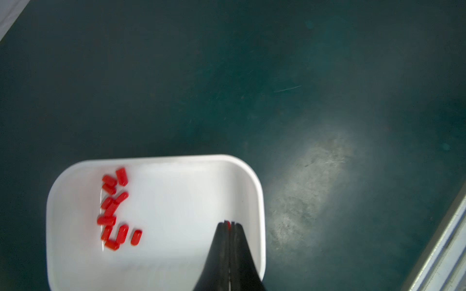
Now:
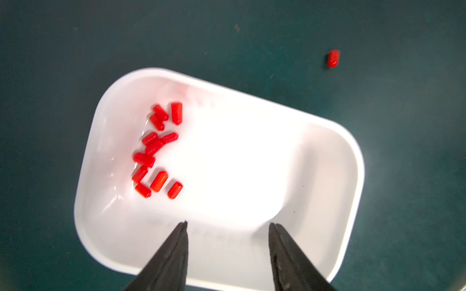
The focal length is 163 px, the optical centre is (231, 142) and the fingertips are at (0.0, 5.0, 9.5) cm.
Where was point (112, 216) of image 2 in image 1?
[89, 274]
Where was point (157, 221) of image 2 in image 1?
[128, 266]
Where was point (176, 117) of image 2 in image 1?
[123, 180]
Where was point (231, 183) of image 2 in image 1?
[182, 217]
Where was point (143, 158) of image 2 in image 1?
[105, 220]
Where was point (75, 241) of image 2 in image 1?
out of view
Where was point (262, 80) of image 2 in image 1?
[183, 126]
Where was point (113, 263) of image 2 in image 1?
out of view
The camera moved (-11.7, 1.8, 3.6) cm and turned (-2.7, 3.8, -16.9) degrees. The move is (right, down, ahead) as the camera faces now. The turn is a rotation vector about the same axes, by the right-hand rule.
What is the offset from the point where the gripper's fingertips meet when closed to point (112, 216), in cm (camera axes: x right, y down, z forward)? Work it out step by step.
In image 1: (89, 274)
Lens distortion: small
With the camera's turn undone = (89, 274) rotated by (2.7, -3.8, 16.9) degrees = (40, 221)
Parallax in x = 40 - 112 = -72 px
Pixels from centre = 40 - 231 = -191 px
Depth = (focal length * move right - pixels from centre * move ahead) / parallax = (163 * (-11.7) - (-191) * 3.6) / (-72) = (-1907.1 - (-687.6)) / (-72) = -1219.5 / (-72) = 16.9 cm
Right of the camera: about -12.4 cm
Down from the camera: about 7.3 cm
From the fingertips = (right, down, depth) - fingertips = (-12.4, 7.3, 16.9) - (0.0, 5.0, 9.5) = (-12.4, 2.3, 7.4) cm
Between the fingers? no
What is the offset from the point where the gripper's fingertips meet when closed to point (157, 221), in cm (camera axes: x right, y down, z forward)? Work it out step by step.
In image 1: (128, 266)
Lens distortion: small
With the camera's turn undone = (128, 266) rotated by (2.7, -3.8, 16.9) degrees = (84, 223)
Parallax in x = 84 - 157 = -73 px
Pixels from centre = 84 - 231 = -147 px
Depth = (focal length * move right - pixels from centre * move ahead) / parallax = (163 * (-11.7) - (-147) * 3.6) / (-73) = (-1907.1 - (-529.2)) / (-73) = -1377.9 / (-73) = 18.9 cm
Right of the camera: about -8.5 cm
Down from the camera: about 8.7 cm
From the fingertips = (right, down, depth) - fingertips = (-8.5, 8.7, 18.9) - (0.0, 5.0, 9.5) = (-8.5, 3.7, 9.4) cm
Between the fingers? no
